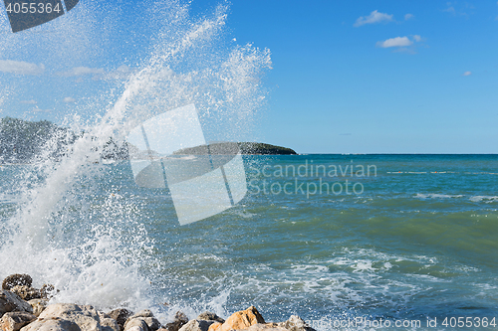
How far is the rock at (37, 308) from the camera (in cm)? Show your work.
Edge pixels: (27, 301), (48, 301)
Physical size ~ 33.5 cm
Size in pixels = 48 - 27 = 21 px
Focal length ~ 340 px
Distance = focal length * physical size / size in pixels = 340 * 33.5 / 21 = 542.4 cm
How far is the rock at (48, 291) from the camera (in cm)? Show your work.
Edge pixels: (39, 291), (59, 291)
Physical size ~ 37.9 cm
Size in pixels = 59 - 39 = 20 px
Distance = focal length * physical size / size in pixels = 340 * 37.9 / 20 = 644.3 cm
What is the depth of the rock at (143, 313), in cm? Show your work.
Edge pixels: (131, 316), (153, 315)
Physical size ~ 35.1 cm
Size in pixels = sqrt((153 - 131)**2 + (316 - 315)**2) = 22 px
Distance = focal length * physical size / size in pixels = 340 * 35.1 / 22 = 542.5 cm
